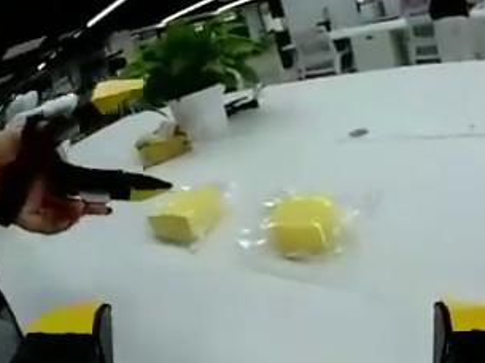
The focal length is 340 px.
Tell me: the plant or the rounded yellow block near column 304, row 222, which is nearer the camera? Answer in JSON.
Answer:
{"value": "rounded yellow block"}
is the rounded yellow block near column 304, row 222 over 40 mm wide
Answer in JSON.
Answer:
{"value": true}
